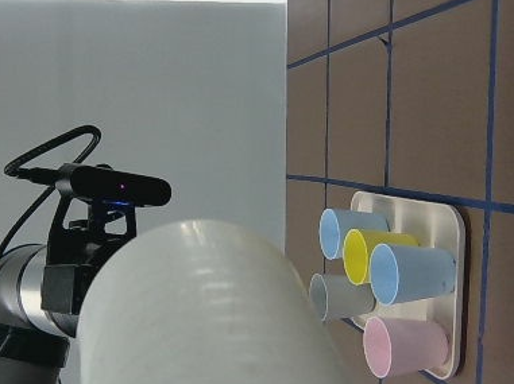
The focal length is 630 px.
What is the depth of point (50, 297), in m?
0.372
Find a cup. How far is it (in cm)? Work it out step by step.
Position in the image: (401, 346)
Edge pixels: (363, 347), (448, 347)
Span in pixels = 448 − 363 = 85 px
True span ≈ 10.6 cm
Distance = focal length × true span / span in pixels = 630 × 10.6 / 85 = 78.6 cm
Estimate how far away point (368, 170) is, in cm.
99.2
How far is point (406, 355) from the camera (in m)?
0.760
